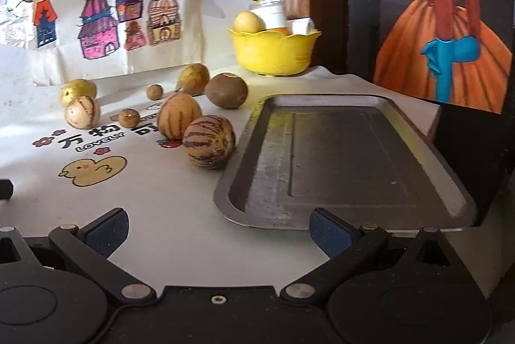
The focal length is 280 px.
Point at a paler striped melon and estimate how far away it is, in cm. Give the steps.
Pixel: (179, 110)
Edge pixels: (162, 134), (192, 97)
Size in the image = sqrt((192 - 162)^2 + (134 - 97)^2) = 48 px
Real size: about 5.2 cm
Depth = focal length * real size / size in the image = 280 * 5.2 / 48 = 30.3 cm
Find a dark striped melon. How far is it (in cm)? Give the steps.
Pixel: (210, 139)
Edge pixels: (182, 142), (235, 142)
Size in the image = 235 - 182 = 53 px
Real size: about 4.7 cm
Depth = focal length * real size / size in the image = 280 * 4.7 / 53 = 24.8 cm
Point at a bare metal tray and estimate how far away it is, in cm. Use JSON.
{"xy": [349, 156], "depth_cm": 25.9}
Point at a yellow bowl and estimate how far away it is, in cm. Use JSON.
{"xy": [270, 53], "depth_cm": 53.4}
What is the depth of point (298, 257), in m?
0.159
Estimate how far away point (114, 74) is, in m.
0.485
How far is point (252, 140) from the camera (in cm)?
28.6
